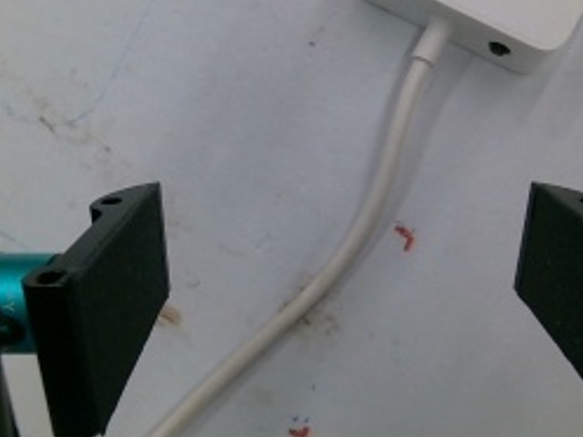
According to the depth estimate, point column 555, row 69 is 20.7 cm from the camera.
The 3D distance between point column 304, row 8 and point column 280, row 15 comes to 1.1 cm.
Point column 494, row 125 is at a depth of 21.0 cm.
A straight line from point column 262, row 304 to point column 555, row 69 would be 15.8 cm long.
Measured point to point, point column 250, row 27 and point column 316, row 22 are 3.0 cm apart.
